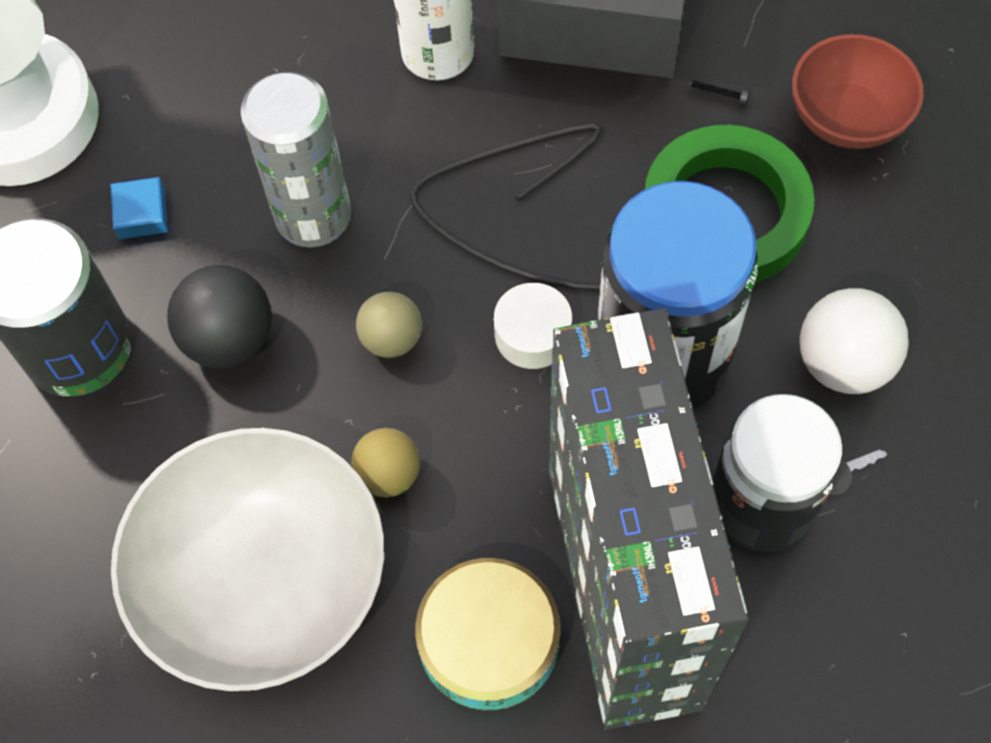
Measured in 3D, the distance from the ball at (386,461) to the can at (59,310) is 214 mm.
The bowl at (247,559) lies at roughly 902 mm from the camera.
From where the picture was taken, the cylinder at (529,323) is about 942 mm away.
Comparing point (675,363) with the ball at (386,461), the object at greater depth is the ball at (386,461).
